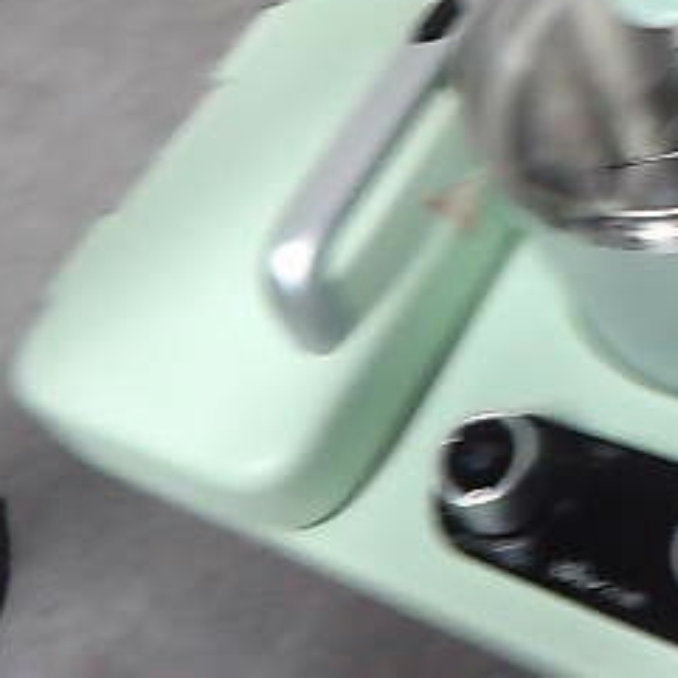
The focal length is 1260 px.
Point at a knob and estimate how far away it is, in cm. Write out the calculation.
Pixel: (490, 465)
Endpoints: (493, 414), (493, 535)
Size in pixels = 535 - 414 = 121 px
Actual size ≈ 3.6 cm
Depth = focal length × actual size / size in pixels = 1260 × 3.6 / 121 = 37.5 cm
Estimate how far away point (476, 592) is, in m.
0.38
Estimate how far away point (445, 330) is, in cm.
43.9
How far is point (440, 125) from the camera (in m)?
0.44
